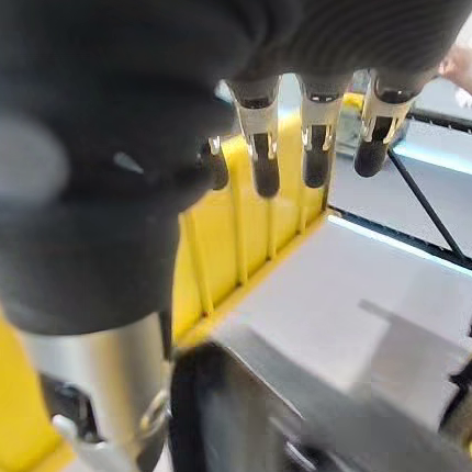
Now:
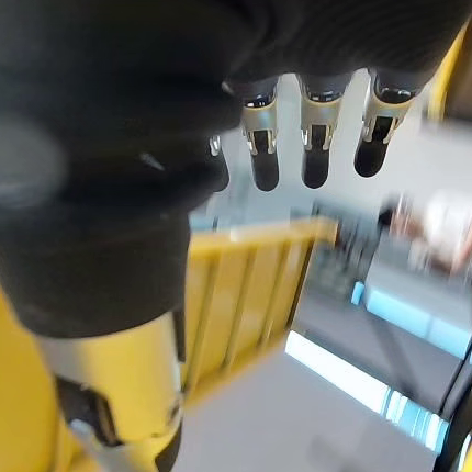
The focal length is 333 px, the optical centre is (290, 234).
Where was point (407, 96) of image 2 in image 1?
on the gripper
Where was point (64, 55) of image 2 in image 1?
on the gripper
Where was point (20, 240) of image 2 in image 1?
on the gripper
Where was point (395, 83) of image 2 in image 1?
on the gripper
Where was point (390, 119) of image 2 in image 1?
on the gripper
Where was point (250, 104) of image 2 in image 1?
on the gripper
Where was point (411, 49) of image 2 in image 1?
on the gripper
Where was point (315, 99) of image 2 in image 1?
on the gripper
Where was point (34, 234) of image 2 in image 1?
on the gripper
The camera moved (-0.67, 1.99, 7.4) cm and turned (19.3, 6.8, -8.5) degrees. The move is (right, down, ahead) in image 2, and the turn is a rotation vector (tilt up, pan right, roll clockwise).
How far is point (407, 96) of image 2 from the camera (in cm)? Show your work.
Same point in image 1: it moves with the camera, so can't triangulate
Estimated depth ≈ 14.6 cm
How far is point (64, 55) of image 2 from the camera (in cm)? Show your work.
Same point in image 1: it moves with the camera, so can't triangulate
Estimated depth ≈ 4.4 cm
